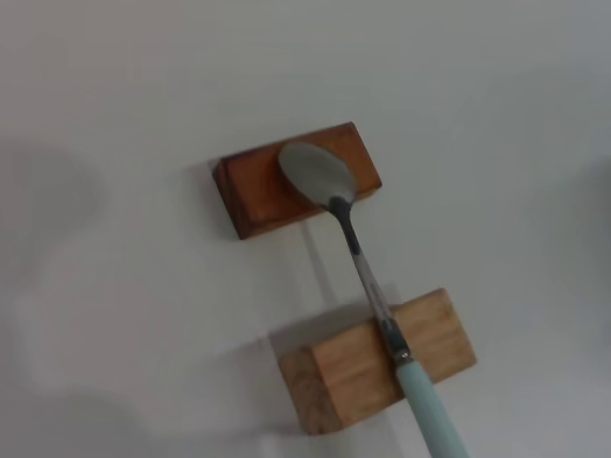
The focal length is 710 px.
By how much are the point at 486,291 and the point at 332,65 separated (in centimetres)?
11.7

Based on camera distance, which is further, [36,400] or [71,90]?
[71,90]

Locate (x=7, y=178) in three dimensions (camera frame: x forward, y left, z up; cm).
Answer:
(23.7, 10.0, 1.7)

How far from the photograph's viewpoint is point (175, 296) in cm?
24.8

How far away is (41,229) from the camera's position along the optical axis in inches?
9.30

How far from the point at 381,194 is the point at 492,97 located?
0.087m

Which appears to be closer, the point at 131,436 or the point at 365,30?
the point at 131,436

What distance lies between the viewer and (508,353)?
0.298 m

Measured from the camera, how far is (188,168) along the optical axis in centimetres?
26.5

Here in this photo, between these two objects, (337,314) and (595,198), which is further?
(595,198)

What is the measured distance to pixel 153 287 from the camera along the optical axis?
0.246 m

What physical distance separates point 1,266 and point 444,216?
6.98 inches

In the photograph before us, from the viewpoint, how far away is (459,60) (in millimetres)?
341

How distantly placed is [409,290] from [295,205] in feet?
0.205

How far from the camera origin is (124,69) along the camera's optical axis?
0.267 metres

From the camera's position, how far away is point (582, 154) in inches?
13.94

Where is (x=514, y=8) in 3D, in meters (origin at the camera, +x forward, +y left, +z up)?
(0.368, -0.107, 0.113)

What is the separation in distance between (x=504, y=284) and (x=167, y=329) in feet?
0.485

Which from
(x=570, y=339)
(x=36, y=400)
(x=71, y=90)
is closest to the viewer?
(x=36, y=400)

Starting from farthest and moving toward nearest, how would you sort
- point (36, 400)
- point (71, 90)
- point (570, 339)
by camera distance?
1. point (570, 339)
2. point (71, 90)
3. point (36, 400)

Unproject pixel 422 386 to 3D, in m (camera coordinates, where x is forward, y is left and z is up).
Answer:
(0.233, -0.038, -0.051)

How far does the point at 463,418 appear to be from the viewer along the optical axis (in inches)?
10.99

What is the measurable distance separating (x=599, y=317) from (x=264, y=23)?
0.645ft
